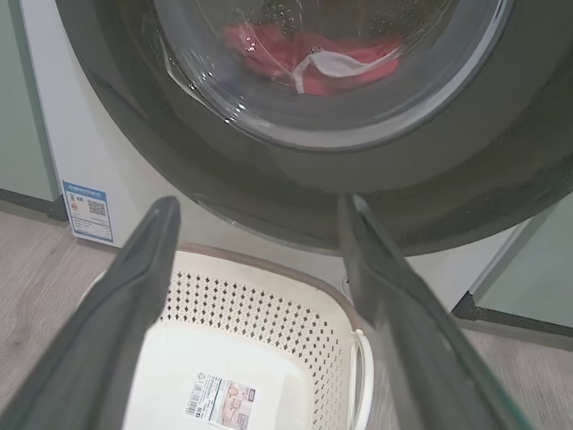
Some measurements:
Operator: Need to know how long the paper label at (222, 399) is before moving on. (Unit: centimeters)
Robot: 8.4
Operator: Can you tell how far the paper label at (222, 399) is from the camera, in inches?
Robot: 20.9
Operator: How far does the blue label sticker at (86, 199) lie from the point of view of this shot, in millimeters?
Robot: 611
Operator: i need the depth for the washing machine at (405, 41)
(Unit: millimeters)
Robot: 422
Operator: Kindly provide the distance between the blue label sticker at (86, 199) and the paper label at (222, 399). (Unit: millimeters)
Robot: 356
